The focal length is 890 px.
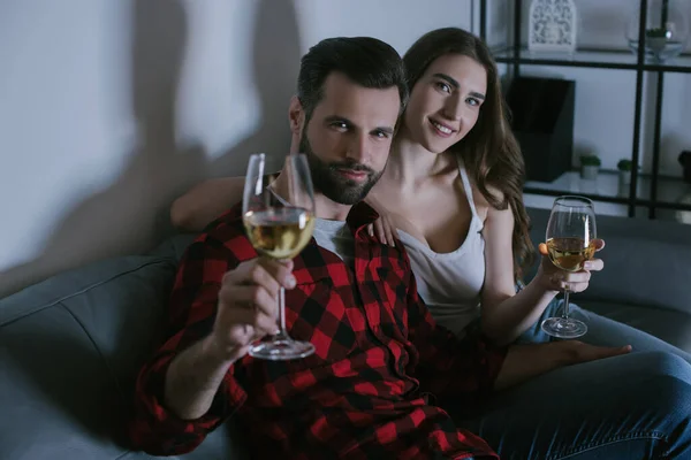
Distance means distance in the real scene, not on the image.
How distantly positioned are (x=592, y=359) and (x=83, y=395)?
1.05 meters

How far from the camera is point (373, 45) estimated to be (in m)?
1.61

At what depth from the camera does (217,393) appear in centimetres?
126

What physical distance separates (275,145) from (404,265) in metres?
0.58

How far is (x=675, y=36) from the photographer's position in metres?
3.07

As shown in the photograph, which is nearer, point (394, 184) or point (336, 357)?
point (336, 357)

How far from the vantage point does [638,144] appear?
315cm

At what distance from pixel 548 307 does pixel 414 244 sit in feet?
1.31

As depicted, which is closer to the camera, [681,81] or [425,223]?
[425,223]

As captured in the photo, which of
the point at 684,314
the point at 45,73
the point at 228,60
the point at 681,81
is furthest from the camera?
the point at 681,81

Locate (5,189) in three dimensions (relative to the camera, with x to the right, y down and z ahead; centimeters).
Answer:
(-54, -6, 141)

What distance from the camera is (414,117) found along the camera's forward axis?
79.9 inches

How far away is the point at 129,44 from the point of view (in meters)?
1.64

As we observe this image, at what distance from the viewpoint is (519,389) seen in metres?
1.77

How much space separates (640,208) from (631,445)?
2060 mm

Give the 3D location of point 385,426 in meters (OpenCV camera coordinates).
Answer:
(0.07, 0.33, 1.50)

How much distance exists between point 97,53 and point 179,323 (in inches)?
20.7

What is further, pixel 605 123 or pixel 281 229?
pixel 605 123

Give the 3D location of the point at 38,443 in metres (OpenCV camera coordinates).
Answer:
(-0.40, 0.28, 1.16)

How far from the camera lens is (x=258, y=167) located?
1.10 meters

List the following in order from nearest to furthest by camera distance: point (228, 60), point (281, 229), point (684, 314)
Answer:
point (281, 229)
point (228, 60)
point (684, 314)

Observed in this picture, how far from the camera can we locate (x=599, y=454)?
159cm

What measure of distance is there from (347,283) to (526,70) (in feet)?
7.45
